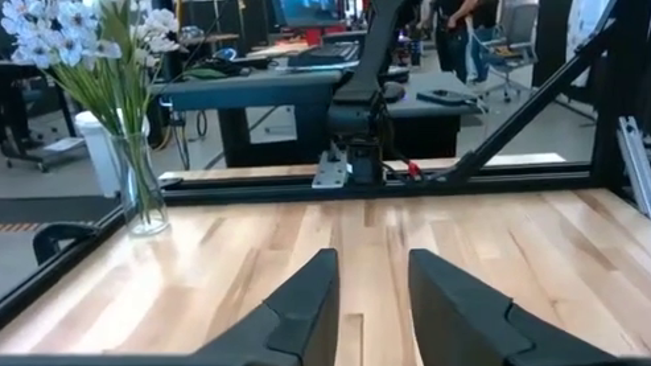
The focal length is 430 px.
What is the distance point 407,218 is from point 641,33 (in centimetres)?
38.2

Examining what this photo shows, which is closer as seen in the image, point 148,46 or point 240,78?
point 148,46

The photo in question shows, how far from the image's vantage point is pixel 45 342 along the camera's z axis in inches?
15.75

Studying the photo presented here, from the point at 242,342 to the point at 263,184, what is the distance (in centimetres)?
64.8

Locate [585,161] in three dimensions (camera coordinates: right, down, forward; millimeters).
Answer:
(414, -34, 667)

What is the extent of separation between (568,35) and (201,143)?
3.288m

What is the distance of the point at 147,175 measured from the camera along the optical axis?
23.57 inches

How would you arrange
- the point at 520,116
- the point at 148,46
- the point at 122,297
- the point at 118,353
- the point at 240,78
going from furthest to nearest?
the point at 240,78 → the point at 520,116 → the point at 148,46 → the point at 122,297 → the point at 118,353

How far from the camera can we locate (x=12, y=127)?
152.29 inches

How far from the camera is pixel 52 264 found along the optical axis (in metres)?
0.502

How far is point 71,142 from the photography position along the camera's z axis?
13.135 ft

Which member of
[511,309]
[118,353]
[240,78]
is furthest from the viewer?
[240,78]

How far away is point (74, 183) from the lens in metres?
3.421

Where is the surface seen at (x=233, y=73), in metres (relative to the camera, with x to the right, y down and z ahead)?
(-0.228, -0.271, 1.070)

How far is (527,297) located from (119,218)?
0.547 meters

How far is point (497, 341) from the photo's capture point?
6.1 cm

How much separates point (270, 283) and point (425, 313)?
0.393 m

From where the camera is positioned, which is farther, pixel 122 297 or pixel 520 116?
pixel 520 116

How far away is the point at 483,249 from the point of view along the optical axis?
493mm

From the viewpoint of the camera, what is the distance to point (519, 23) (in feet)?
14.205

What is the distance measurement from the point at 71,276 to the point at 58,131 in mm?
4542

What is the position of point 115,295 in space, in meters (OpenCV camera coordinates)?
(-0.229, 0.123, 0.468)
